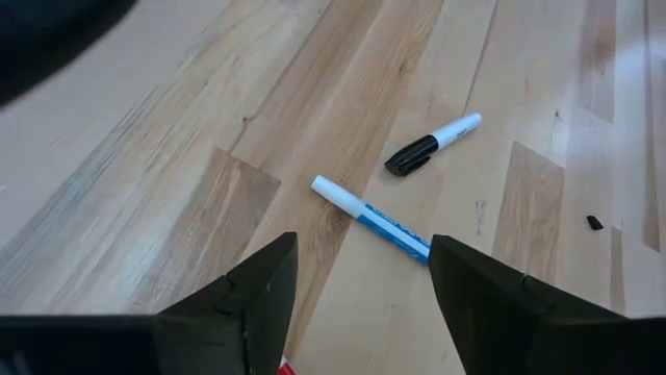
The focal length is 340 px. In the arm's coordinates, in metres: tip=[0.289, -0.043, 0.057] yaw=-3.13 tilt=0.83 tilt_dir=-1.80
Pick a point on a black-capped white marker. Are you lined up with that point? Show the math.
Black-capped white marker: pixel (410, 157)
Spot straight below the gripper: (321, 285)
Offset right in the picture ≈ 0.051 m
Offset up in the picture ≈ 0.074 m
Picture right, in the arm's axes = (cos(yaw), sin(yaw)) = (cos(-3.13), sin(-3.13)) = (-1.000, -0.012)
Picture up, in the arm's axes = (-sin(yaw), cos(yaw)) = (0.012, -1.000)
Move = offset right × picture right + offset up × picture up = 0.051 × (-1.000, -0.012) + 0.074 × (0.012, -1.000) = (-0.050, -0.075) m
New position = tip + move = (0.289, -0.043) + (-0.050, -0.075) = (0.239, -0.118) m
Length of the move = √((-0.050)² + (-0.075)²) = 0.090 m
Lined up (within 0.02 m)? 0.090 ≥ 0.02, so no
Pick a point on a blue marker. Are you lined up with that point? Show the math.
Blue marker: pixel (378, 222)
Spot straight below the gripper: (321, 285)
Offset right in the picture ≈ 0.028 m
Offset up in the picture ≈ 0.033 m
Picture right, in the arm's axes = (cos(yaw), sin(yaw)) = (cos(-3.13), sin(-3.13)) = (-1.000, -0.012)
Picture up, in the arm's axes = (-sin(yaw), cos(yaw)) = (0.012, -1.000)
Move = offset right × picture right + offset up × picture up = 0.028 × (-1.000, -0.012) + 0.033 × (0.012, -1.000) = (-0.028, -0.033) m
New position = tip + move = (0.289, -0.043) + (-0.028, -0.033) = (0.261, -0.076) m
Length of the move = √((-0.028)² + (-0.033)²) = 0.043 m
Lined up (within 0.02 m)? 0.043 ≥ 0.02, so no
